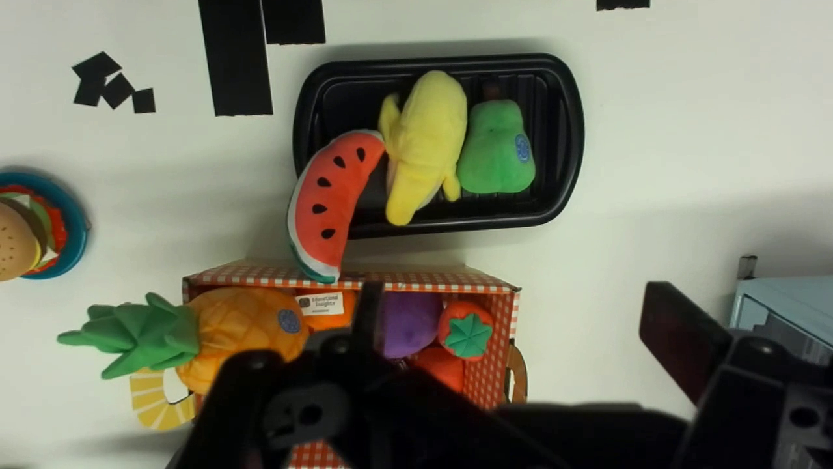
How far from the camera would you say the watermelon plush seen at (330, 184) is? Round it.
I'd say 36 cm.
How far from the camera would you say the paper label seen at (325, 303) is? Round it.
I'd say 41 cm.
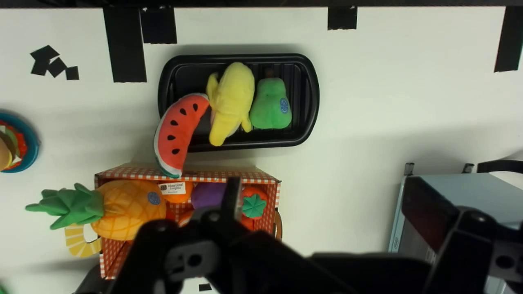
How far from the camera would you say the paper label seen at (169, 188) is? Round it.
I'd say 47 cm.
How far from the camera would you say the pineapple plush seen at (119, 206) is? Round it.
I'd say 38 cm.
